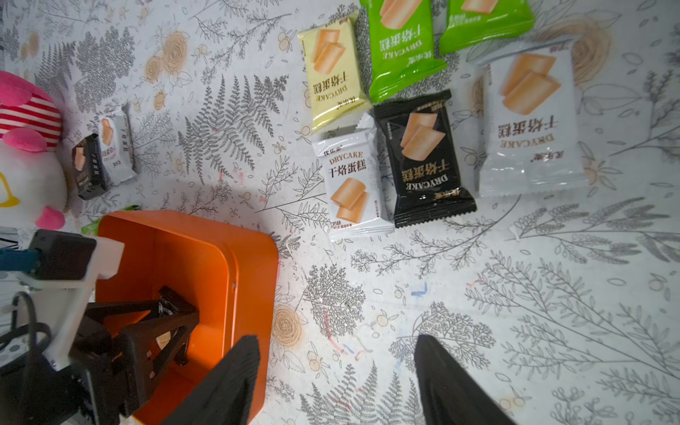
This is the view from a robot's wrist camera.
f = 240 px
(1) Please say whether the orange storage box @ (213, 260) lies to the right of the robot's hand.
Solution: No
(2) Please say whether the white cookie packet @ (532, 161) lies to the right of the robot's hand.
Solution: Yes
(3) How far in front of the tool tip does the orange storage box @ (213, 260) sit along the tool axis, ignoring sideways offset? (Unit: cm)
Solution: 15.1 centimetres
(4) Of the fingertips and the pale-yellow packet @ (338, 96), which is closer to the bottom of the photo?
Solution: The fingertips
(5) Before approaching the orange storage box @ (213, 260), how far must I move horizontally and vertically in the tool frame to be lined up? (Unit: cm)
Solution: Left: 13.8 centimetres, down: 7.5 centimetres
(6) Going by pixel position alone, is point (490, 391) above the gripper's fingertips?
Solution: No
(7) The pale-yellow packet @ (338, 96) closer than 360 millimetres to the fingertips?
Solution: Yes
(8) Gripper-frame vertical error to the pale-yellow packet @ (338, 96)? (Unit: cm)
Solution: Up: 8.0 centimetres
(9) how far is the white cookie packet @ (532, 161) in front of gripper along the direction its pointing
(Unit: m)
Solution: 0.083 metres
